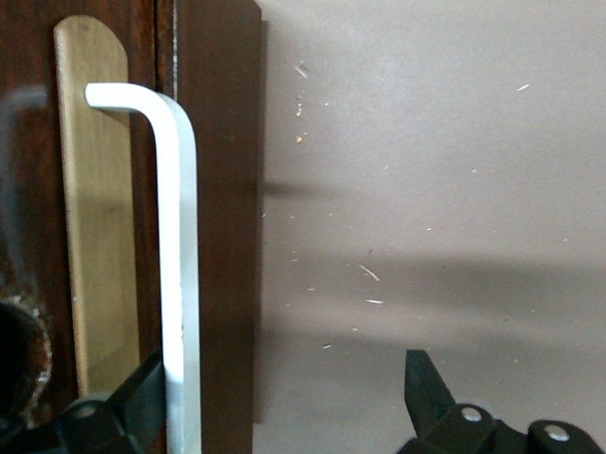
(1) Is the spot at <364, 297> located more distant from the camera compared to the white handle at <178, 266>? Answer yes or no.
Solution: yes
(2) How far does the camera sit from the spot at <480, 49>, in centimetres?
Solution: 23.4 cm
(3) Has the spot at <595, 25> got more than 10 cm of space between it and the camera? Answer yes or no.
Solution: yes
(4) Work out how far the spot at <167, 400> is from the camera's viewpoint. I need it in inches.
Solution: 5.3 in
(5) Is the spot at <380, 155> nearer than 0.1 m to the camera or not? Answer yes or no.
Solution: no
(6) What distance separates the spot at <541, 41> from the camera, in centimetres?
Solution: 22.5 cm
